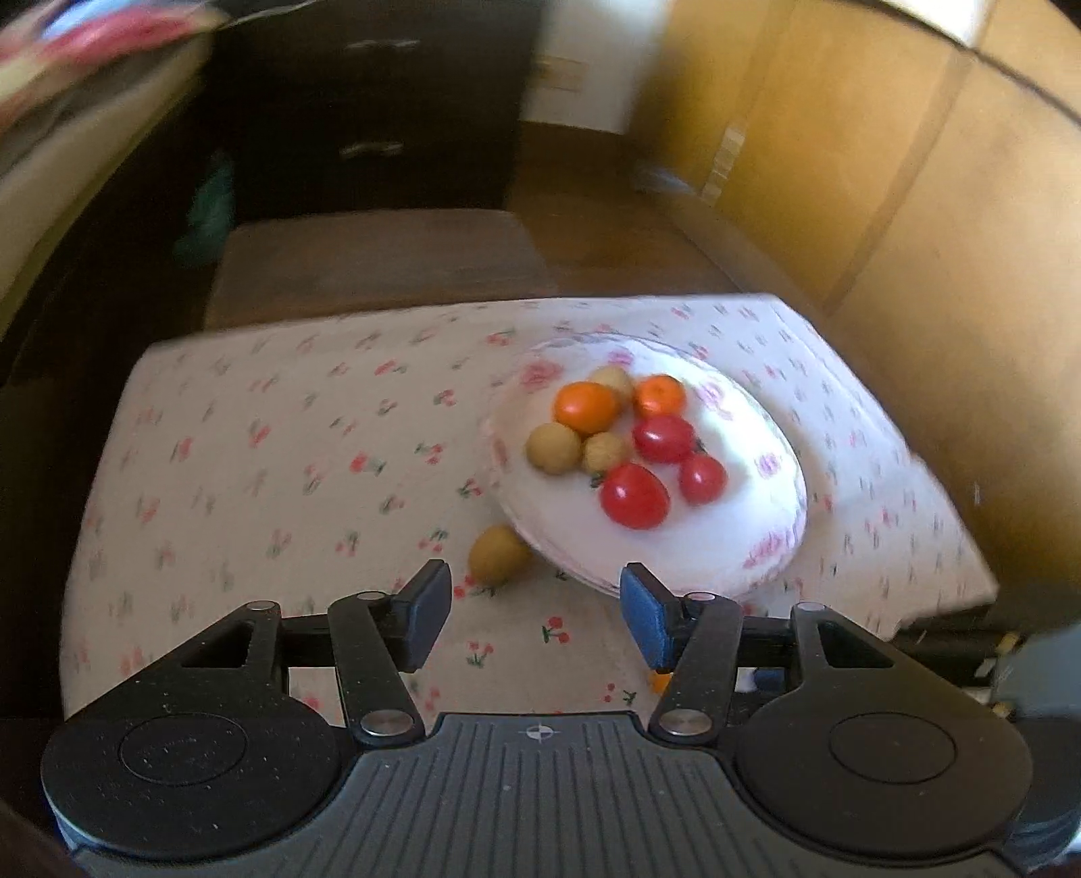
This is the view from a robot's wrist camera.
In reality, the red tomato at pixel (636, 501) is 36 millimetres wide.
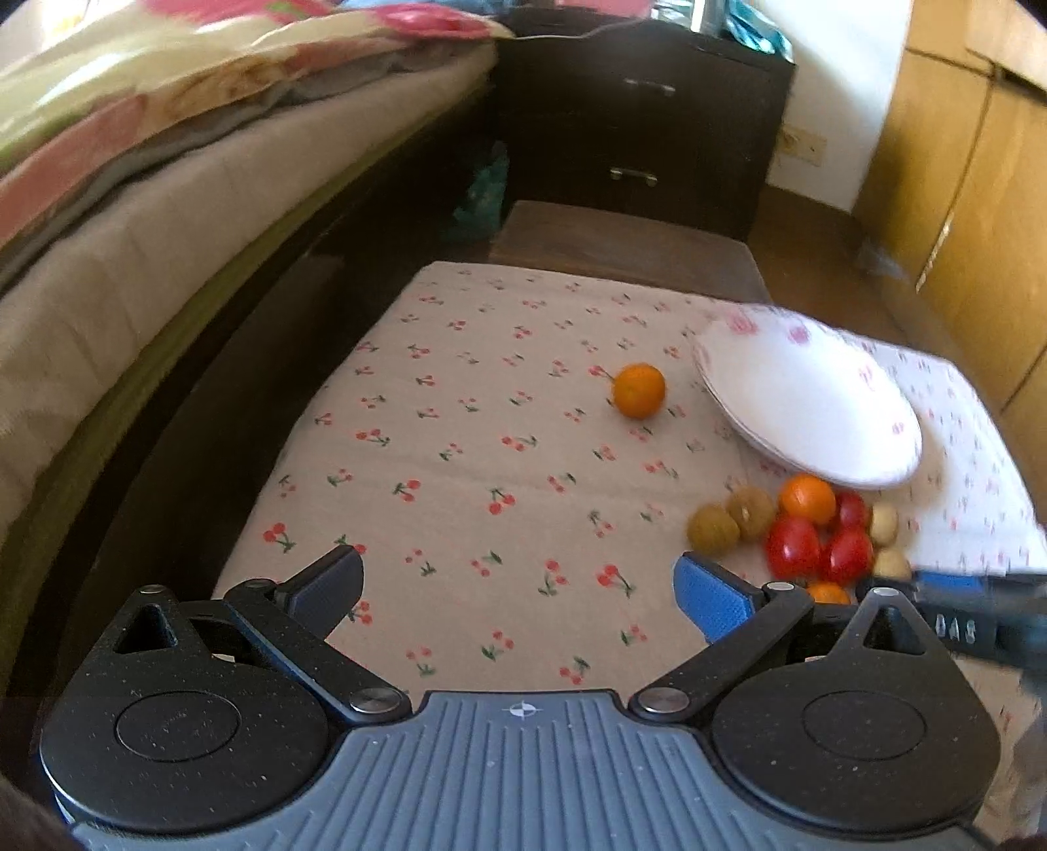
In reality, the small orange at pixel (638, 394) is 32 millimetres wide.
